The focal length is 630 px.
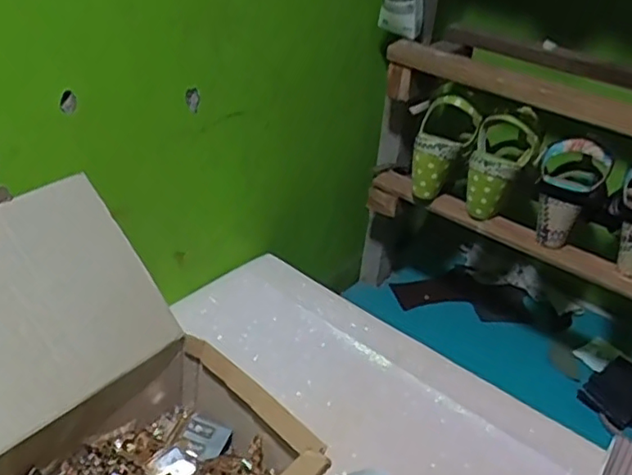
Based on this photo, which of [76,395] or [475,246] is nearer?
[76,395]

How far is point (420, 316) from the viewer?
1079mm

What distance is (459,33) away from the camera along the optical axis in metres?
0.954

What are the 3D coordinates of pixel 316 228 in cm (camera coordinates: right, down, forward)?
(0.1, -1.5, 107.6)

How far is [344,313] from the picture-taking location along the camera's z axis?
2.670ft

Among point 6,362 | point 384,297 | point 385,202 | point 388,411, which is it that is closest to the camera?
point 6,362

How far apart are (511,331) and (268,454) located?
603mm

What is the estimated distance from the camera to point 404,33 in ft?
2.875

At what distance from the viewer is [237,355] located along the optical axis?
0.757m

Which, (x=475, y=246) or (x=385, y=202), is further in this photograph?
(x=475, y=246)

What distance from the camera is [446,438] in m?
0.673

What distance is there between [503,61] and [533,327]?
46.8 centimetres

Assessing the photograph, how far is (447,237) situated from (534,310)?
0.726 ft

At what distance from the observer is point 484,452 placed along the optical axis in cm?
66.4

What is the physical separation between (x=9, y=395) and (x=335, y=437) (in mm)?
317

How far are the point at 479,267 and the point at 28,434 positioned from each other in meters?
0.910

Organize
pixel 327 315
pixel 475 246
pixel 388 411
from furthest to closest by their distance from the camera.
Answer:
pixel 475 246 > pixel 327 315 > pixel 388 411

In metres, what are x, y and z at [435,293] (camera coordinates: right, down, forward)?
(0.214, 0.101, 1.124)

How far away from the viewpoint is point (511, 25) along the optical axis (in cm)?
109.0

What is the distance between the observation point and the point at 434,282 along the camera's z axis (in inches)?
45.02

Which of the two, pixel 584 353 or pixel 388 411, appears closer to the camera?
pixel 388 411

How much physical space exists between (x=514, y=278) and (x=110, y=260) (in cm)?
82.6

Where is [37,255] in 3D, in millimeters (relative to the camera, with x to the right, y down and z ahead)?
(-253, 16, 568)
